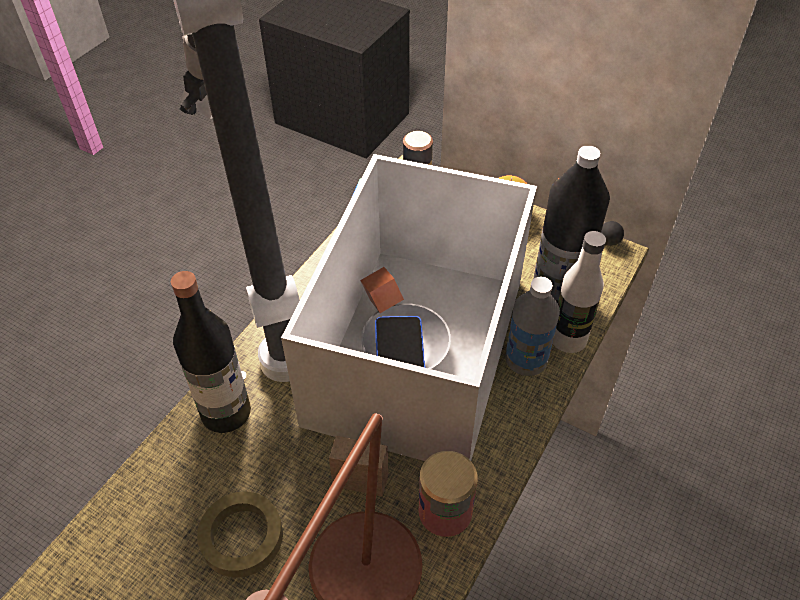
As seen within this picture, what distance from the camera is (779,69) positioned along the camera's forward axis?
3.401m

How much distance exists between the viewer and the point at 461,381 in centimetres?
96.1

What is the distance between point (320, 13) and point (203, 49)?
2088 mm

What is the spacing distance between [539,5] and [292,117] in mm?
1807

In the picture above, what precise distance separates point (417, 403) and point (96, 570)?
0.478m

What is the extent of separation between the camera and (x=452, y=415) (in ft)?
3.354

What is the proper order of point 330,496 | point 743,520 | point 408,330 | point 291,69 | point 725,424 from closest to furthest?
point 330,496
point 408,330
point 743,520
point 725,424
point 291,69

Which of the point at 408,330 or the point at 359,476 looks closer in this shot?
the point at 359,476

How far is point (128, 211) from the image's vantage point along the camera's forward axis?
9.334 ft

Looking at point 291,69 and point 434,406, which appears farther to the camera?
point 291,69

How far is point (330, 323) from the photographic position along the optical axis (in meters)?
1.184

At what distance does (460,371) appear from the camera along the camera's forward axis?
123.4cm

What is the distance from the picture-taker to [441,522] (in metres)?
1.027

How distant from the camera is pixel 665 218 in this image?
1.595 metres

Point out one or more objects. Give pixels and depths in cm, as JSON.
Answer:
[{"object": "bottle", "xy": [532, 329], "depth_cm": 114.4}, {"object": "block", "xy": [382, 289], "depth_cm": 124.2}]

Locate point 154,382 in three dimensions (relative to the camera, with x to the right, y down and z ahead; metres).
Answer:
(-0.740, 0.249, 2.365)

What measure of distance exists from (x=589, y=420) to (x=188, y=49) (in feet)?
4.959

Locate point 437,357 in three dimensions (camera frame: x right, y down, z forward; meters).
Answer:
(0.059, 0.090, 1.234)
